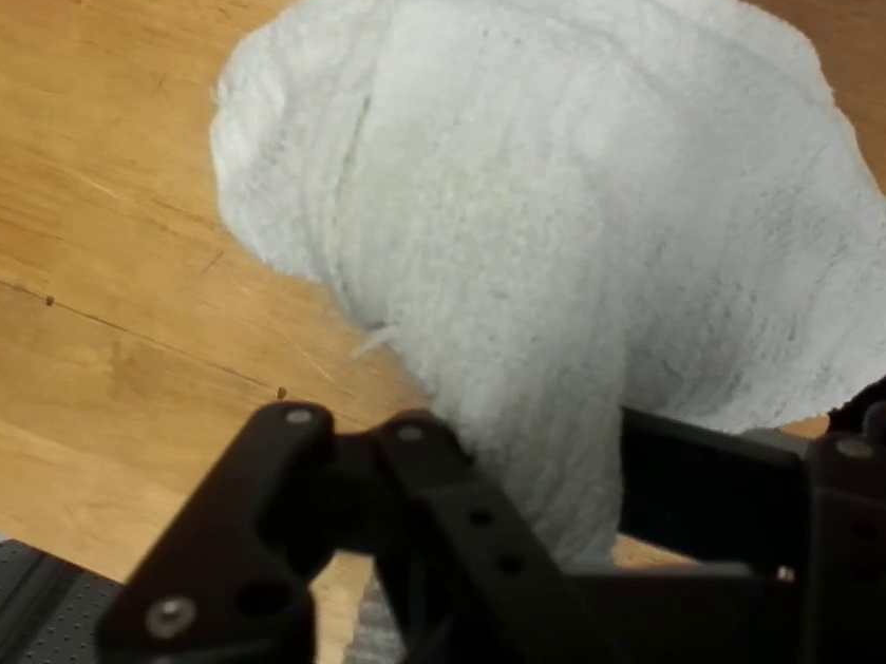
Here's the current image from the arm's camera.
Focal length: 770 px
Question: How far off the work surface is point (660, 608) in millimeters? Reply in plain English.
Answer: Relative to the work surface, the height of point (660, 608) is 288 mm.

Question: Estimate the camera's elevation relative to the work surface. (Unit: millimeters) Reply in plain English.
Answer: The lens's height over the work surface is 367 mm.

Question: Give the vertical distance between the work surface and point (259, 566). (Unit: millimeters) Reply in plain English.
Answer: Relative to the work surface, the height of point (259, 566) is 291 mm.

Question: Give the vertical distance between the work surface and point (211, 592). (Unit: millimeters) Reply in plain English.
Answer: Point (211, 592) is 296 mm above the work surface.

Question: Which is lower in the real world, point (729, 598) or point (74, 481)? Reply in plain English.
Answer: Of point (729, 598) and point (74, 481), point (74, 481) is lower.

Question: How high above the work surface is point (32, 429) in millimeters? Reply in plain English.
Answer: Point (32, 429) is 0 mm above the work surface.

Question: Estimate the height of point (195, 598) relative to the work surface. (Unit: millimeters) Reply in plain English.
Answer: Relative to the work surface, the height of point (195, 598) is 297 mm.

